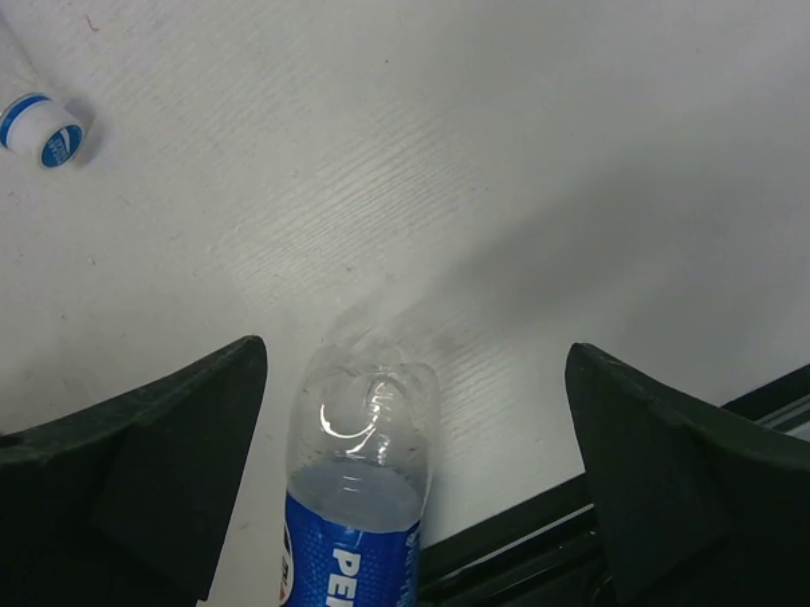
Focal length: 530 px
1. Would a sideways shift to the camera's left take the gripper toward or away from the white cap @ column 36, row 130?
Toward
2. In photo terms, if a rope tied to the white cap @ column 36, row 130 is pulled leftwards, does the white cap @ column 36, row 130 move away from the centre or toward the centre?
Away from the centre
